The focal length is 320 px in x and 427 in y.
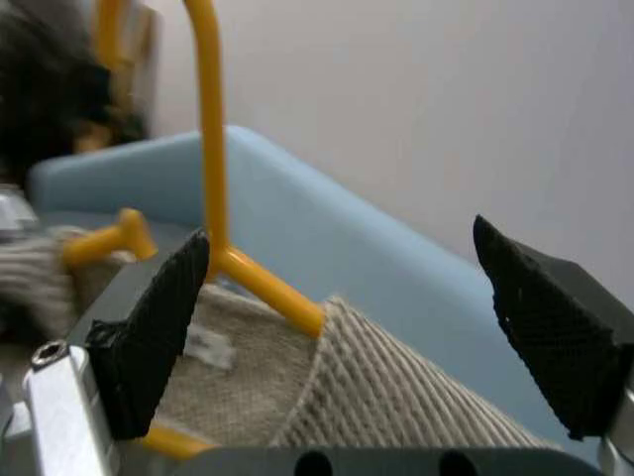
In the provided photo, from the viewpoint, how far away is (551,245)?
1.730 feet
